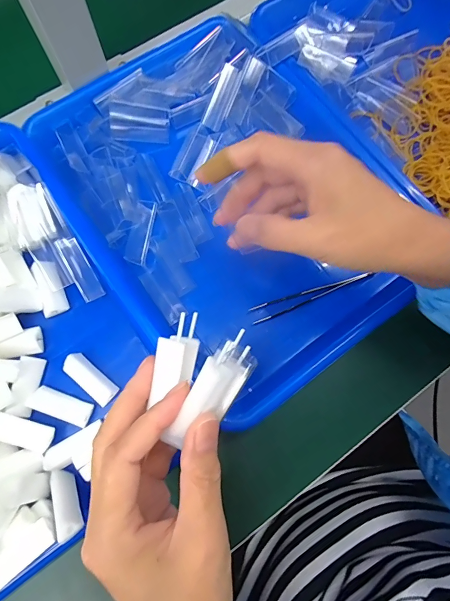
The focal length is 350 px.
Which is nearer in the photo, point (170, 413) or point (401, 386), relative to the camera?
point (170, 413)

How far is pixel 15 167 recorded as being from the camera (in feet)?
1.052

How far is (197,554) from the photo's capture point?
169 mm

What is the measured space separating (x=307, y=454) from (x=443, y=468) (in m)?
0.117

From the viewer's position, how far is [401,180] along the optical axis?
310 millimetres

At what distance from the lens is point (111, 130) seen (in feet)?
1.078

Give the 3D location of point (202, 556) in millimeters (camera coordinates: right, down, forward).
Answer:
(-11, 123, 169)

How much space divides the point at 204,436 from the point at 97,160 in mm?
264

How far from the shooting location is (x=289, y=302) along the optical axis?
29.5 centimetres

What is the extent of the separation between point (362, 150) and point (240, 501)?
1.113 ft

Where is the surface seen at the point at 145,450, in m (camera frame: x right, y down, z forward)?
(-0.040, 0.075, 0.177)

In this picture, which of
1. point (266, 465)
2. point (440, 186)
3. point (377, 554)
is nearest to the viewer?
point (377, 554)

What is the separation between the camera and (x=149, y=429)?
179 mm

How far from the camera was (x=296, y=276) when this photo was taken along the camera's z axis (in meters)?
0.299

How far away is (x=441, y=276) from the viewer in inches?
8.36

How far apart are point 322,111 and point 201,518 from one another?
0.334 meters

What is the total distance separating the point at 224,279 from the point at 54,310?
0.468 ft

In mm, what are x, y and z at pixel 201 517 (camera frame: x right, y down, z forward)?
(-11, 107, 175)

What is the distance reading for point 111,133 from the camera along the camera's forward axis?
0.328m

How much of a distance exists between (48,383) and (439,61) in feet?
1.596

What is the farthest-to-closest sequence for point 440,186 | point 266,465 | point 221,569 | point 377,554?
1. point 266,465
2. point 440,186
3. point 377,554
4. point 221,569
